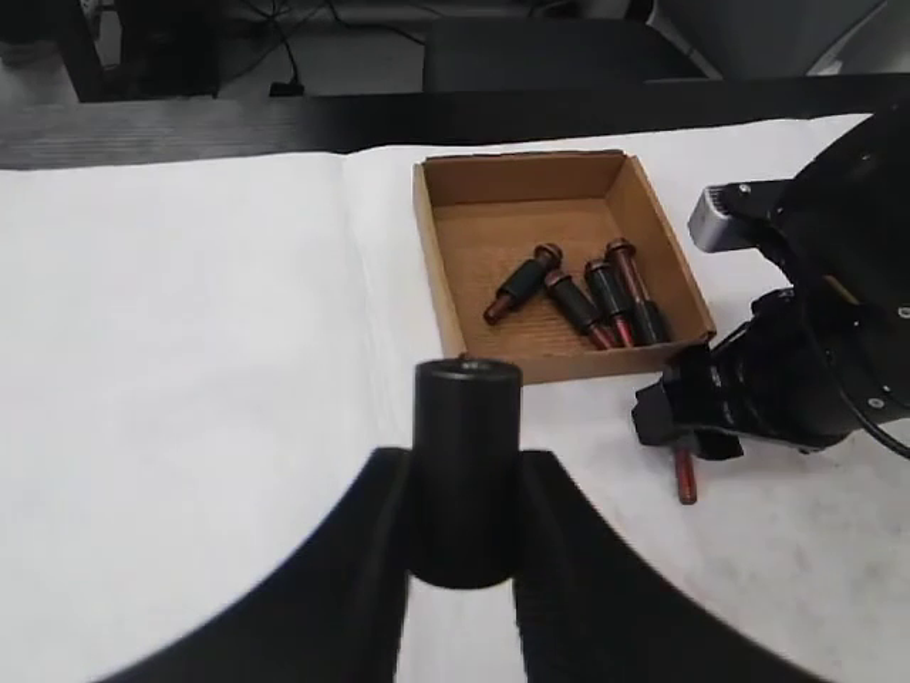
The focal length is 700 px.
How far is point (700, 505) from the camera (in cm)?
38.3
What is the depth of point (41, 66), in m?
1.602
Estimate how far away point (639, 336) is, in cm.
42.9
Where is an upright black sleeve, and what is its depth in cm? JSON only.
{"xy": [468, 427], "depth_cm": 10.9}
